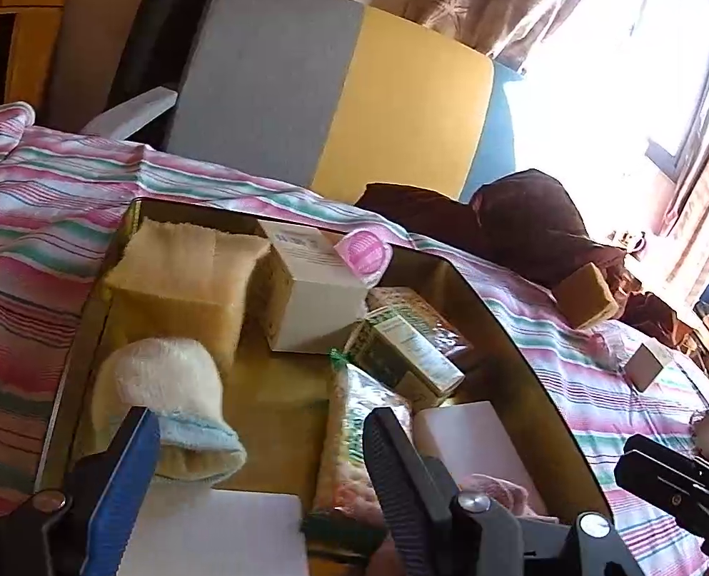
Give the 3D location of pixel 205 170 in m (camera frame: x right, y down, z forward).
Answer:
(-0.175, -0.143, 0.493)

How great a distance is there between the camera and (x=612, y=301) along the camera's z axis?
21.34 inches

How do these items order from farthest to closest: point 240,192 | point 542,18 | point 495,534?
point 542,18, point 240,192, point 495,534

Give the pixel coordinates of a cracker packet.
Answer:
(352, 442)

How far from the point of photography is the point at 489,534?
2.71 inches

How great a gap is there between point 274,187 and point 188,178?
0.108 metres

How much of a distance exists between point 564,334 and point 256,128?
2.625 feet

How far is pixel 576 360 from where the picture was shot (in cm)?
48.8

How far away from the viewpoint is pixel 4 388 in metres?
0.166

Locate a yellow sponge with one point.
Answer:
(184, 278)

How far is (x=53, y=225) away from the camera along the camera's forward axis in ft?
0.944

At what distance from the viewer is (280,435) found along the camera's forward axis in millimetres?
217

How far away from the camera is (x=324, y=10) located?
3.045 feet

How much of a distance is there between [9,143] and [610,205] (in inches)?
67.26

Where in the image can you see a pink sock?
(510,494)

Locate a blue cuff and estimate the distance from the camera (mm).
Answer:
[194, 430], 153 mm

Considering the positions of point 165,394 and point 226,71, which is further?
point 226,71

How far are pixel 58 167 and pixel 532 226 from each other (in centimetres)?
65.0

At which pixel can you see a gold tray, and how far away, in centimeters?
(488,348), 32.2 centimeters

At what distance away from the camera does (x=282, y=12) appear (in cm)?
90.7

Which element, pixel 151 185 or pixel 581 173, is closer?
pixel 151 185

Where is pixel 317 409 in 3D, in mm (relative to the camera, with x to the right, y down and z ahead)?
(-20, 69, 243)

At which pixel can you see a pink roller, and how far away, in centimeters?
(363,253), 30.3 centimeters
